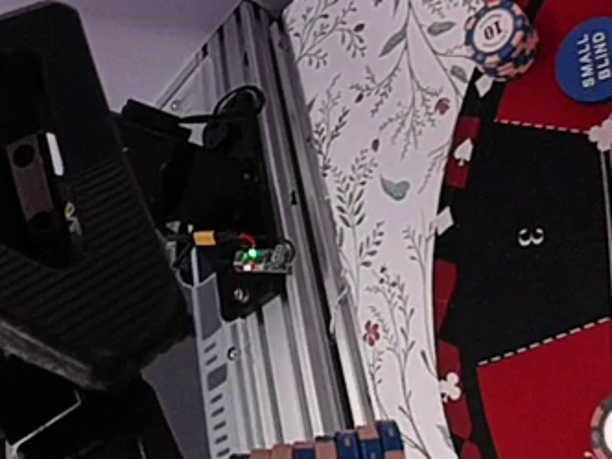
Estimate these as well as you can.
In this picture, how far from the camera is pixel (417, 303)? Tell me briefly.
Depth: 0.355m.
The white-faced chip at (502, 32) — depth? Tell me briefly.
0.321m or so.
Which has the larger depth value, pixel (299, 329) or the blue small-blind chip at (598, 58)? Tell me briefly.
Looks like pixel (299, 329).
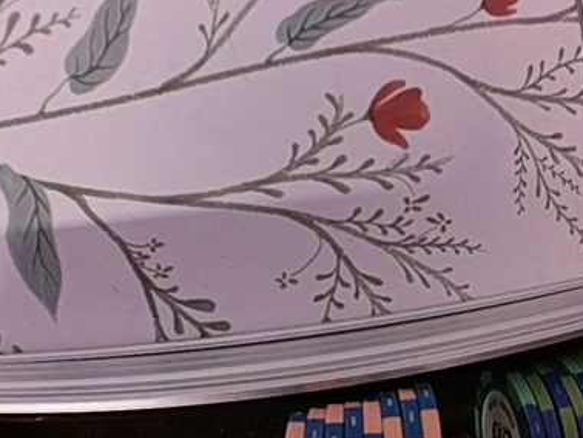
In this picture, how far from the camera is the case at (327, 353)? Tell me briefly.
Depth: 0.110m.
Pixel (30, 139) — depth? Tell me briefly.
0.124m or so.
Which has the larger depth value, pixel (375, 364) or pixel (299, 142)? Tell me briefly.
Looks like pixel (299, 142).
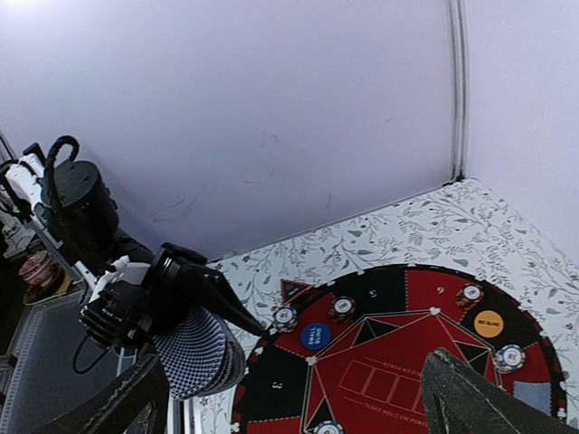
In this picture, how far from the camera is the round blue chip at (317, 336)? Tell me briefly.
Depth: 0.454m.
The round orange chip at (488, 323) — depth? Tell me briefly.
0.384m or so.
Which has the larger depth value, pixel (498, 285) or pixel (232, 180)? Tell me briefly.
Looks like pixel (232, 180).
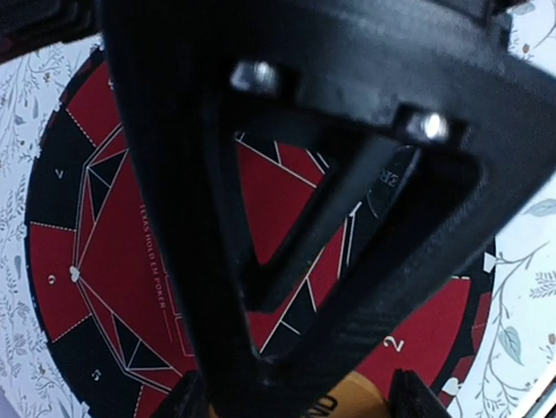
In this picture, how far from the camera is pixel (365, 91)? Tell me briefly.
Depth: 0.041m.
Pixel (15, 236) — depth? Tell me briefly.
0.413m or so.
Which has the larger depth value, pixel (296, 290) or pixel (289, 390)? Tell me briefly.
Looks like pixel (296, 290).
